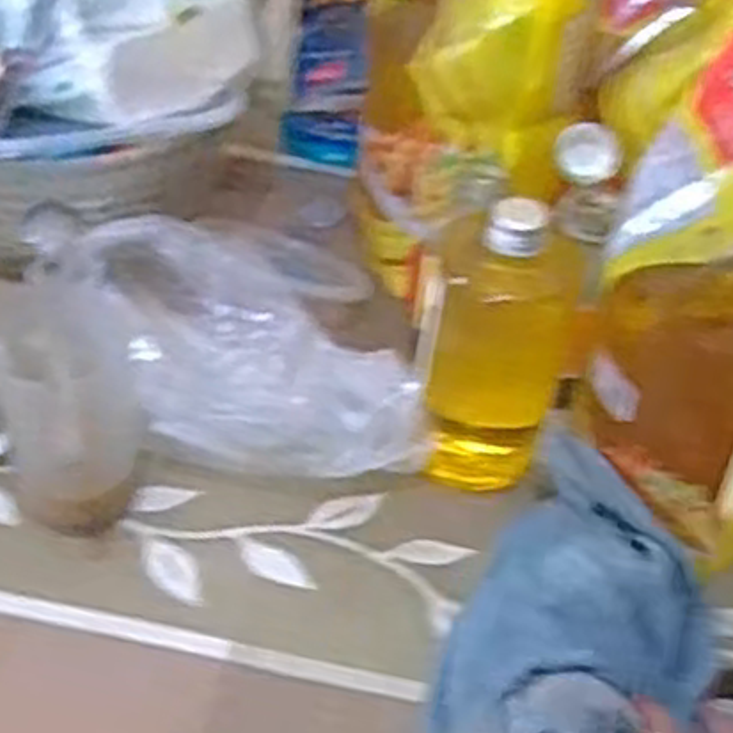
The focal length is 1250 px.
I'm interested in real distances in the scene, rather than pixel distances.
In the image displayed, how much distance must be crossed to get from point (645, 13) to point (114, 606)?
412 millimetres

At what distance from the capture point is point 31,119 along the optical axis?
2.065 ft

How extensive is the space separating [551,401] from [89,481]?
0.766 feet

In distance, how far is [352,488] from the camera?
644mm

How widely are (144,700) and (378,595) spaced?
0.392ft

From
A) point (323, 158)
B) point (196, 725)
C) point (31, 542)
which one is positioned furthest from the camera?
point (323, 158)

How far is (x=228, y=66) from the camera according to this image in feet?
2.166

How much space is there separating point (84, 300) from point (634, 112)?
28.2 cm

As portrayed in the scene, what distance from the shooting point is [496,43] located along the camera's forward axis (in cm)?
62.6

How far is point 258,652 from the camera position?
0.575 m

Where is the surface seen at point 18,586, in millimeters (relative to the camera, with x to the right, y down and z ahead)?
(-164, 104, 593)

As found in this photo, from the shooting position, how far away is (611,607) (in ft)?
1.791

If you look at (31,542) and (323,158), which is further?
(323,158)

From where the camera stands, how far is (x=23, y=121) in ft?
2.060

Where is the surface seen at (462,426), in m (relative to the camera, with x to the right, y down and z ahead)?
(0.049, 0.031, 0.638)

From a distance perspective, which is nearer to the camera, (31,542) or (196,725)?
(196,725)

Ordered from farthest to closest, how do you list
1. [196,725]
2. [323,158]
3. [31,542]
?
1. [323,158]
2. [31,542]
3. [196,725]

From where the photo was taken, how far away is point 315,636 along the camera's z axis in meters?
0.582

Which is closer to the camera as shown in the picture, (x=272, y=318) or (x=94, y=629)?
(x=94, y=629)

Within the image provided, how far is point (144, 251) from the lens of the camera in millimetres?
638

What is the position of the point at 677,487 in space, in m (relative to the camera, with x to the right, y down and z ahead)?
(0.145, 0.057, 0.580)

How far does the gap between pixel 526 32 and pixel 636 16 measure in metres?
0.092

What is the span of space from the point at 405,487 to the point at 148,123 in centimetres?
22.4
